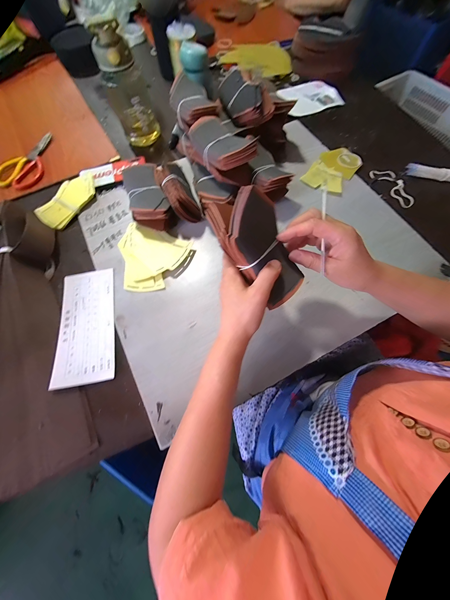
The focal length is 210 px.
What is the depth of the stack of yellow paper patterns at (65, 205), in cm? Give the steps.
Endpoints: (43, 223), (92, 176)
Real size ≈ 15.7 cm
Size in the image = √((92 - 43)² + (223 - 176)²) = 68 px
Depth = focal length × real size / size in the image = 210 × 15.7 / 68 = 48.5 cm
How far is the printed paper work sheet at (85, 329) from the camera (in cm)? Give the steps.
Endpoints: (82, 273), (82, 386)
Real size ≈ 20.1 cm
Size in the image = 386 - 273 = 113 px
Depth = focal length × real size / size in the image = 210 × 20.1 / 113 = 37.4 cm
